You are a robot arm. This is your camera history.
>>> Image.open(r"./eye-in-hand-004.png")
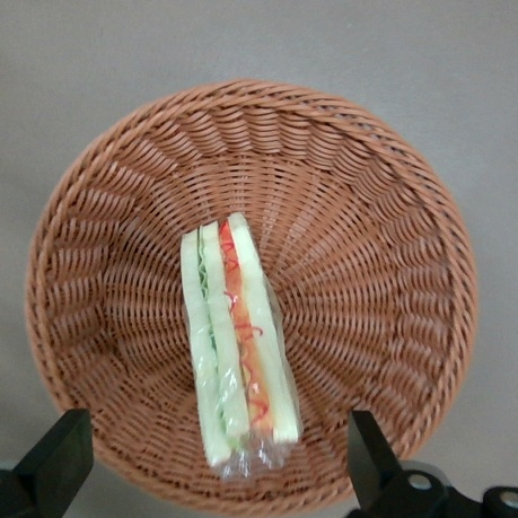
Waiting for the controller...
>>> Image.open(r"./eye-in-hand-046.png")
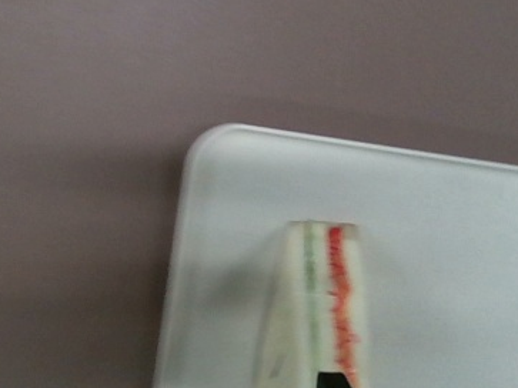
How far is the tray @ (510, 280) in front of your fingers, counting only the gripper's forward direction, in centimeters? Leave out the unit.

24.8

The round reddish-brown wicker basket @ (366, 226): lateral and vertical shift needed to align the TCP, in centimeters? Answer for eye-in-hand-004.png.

right: 9.2, then up: 6.3

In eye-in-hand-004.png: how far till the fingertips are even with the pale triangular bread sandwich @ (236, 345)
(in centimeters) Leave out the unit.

8.3

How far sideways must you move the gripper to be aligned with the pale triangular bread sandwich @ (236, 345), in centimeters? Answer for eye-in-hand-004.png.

right: 0.2

